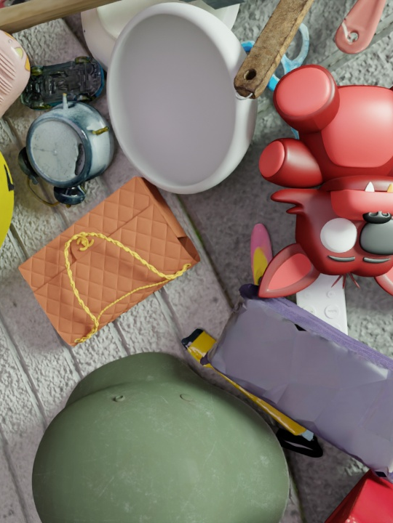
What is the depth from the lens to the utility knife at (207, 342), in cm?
66.1
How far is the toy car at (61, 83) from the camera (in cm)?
74.2
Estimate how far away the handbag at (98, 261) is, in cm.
71.1
